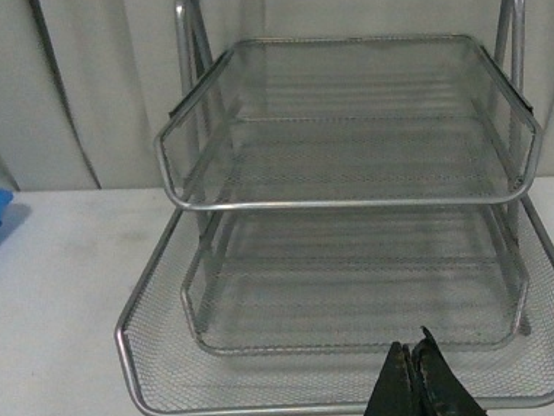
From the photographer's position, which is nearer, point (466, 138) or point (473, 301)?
point (473, 301)

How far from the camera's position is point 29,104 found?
0.710 m

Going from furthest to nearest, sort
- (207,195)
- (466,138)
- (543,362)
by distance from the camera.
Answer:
1. (466,138)
2. (207,195)
3. (543,362)

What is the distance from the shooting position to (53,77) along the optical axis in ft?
2.270

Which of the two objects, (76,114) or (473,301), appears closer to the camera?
(473,301)

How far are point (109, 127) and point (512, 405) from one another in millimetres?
571

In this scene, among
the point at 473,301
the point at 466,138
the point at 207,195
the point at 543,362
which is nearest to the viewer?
the point at 543,362

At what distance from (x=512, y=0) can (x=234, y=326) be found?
402 millimetres

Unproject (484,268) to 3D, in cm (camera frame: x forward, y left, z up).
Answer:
(55.4, -20.6, -6.0)

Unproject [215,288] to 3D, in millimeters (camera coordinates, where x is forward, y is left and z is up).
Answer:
(559, 57, -77)

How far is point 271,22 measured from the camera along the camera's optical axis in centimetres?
64.9

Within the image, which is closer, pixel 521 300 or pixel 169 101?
pixel 521 300

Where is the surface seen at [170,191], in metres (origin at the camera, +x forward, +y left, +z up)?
(0.393, 0.069, 0.011)

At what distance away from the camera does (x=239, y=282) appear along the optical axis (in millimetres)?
567

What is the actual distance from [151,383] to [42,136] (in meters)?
0.488

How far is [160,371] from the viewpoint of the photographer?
346 millimetres

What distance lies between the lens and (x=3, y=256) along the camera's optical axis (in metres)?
0.658

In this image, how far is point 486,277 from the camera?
0.540 metres

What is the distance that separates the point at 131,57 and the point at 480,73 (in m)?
0.392

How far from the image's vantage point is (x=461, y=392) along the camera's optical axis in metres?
0.078

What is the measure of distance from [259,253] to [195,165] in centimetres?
17.8

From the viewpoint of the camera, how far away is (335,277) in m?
0.564

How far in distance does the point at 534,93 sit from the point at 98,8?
0.493m
